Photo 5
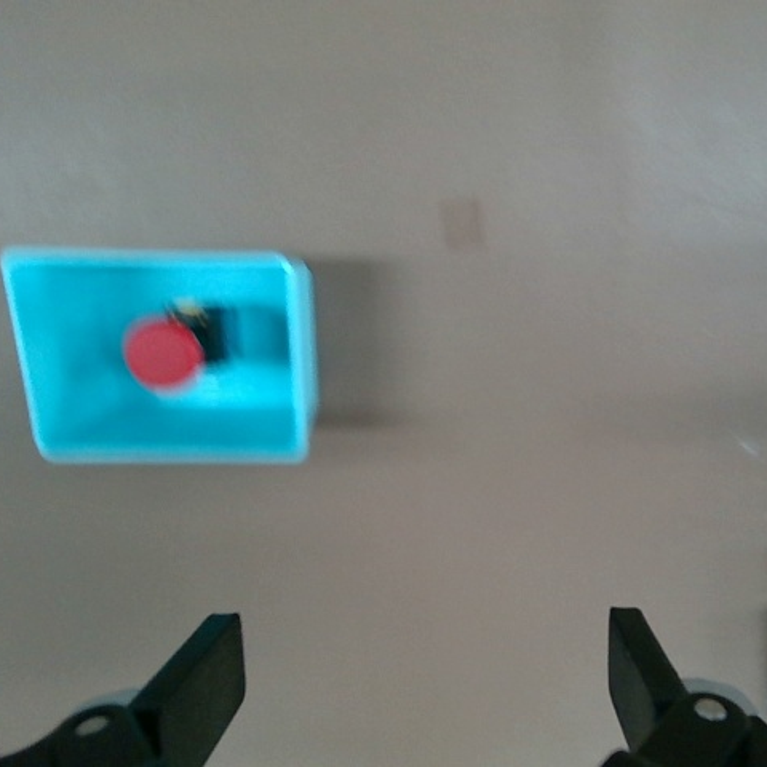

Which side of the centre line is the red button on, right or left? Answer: Left
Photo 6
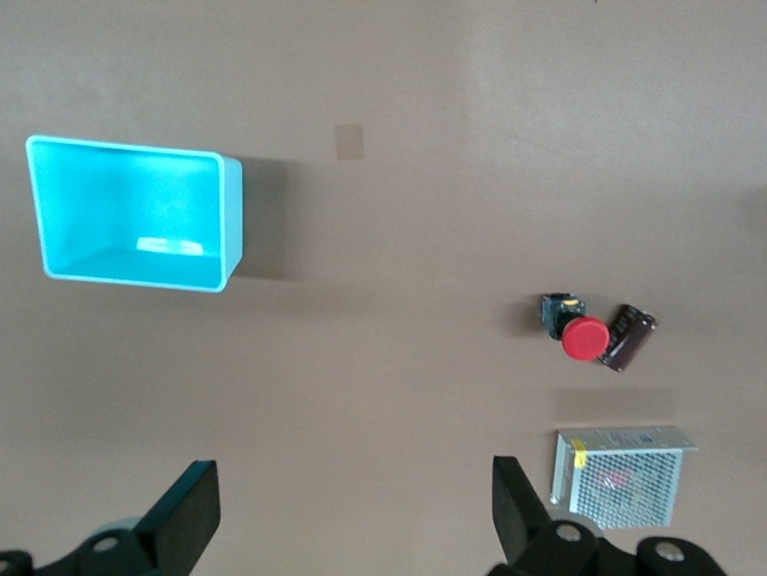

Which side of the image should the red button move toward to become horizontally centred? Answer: Left
